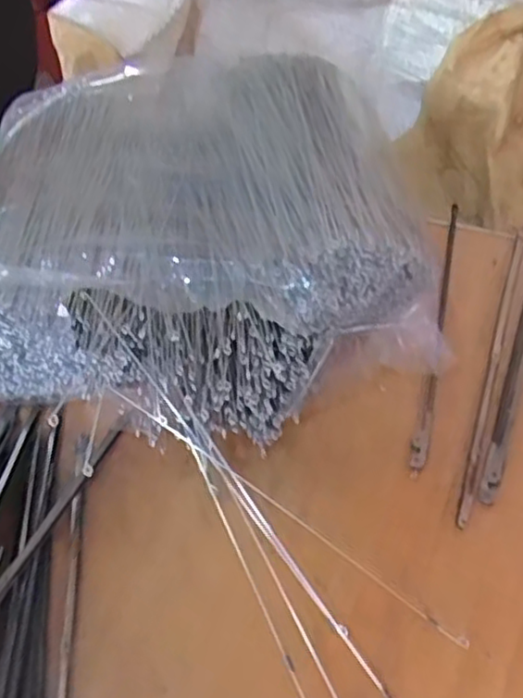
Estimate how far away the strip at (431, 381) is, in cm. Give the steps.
Edges: (458, 206), (414, 472)
Physical span: about 12.9 cm
Apparent span = sqrt((458 - 414)^2 + (472 - 206)^2) = 270 px
Focal length: about 700 px
Depth = focal length * physical span / apparent span = 700 * 12.9 / 270 = 33.4 cm
